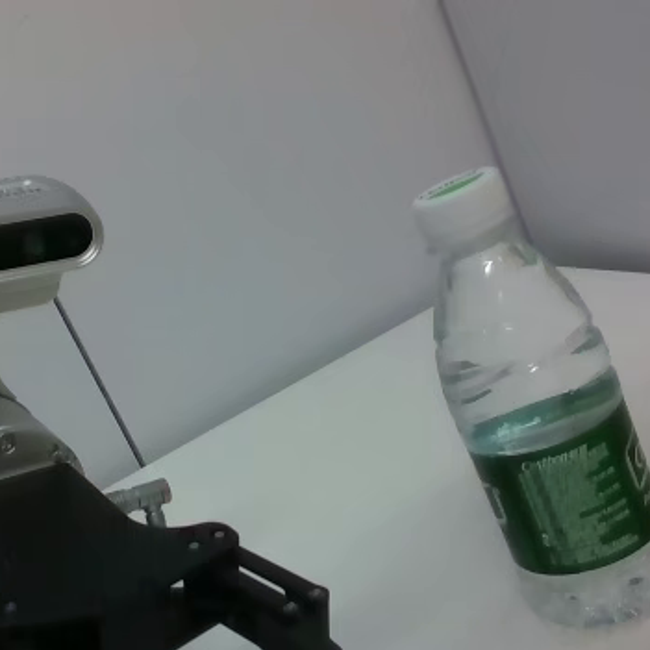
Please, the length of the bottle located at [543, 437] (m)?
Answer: The maximum extent of the bottle located at [543, 437] is roughly 0.178 m.
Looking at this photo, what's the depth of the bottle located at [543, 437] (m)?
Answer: Along the camera's viewing axis, the bottle located at [543, 437] is 0.404 m out.
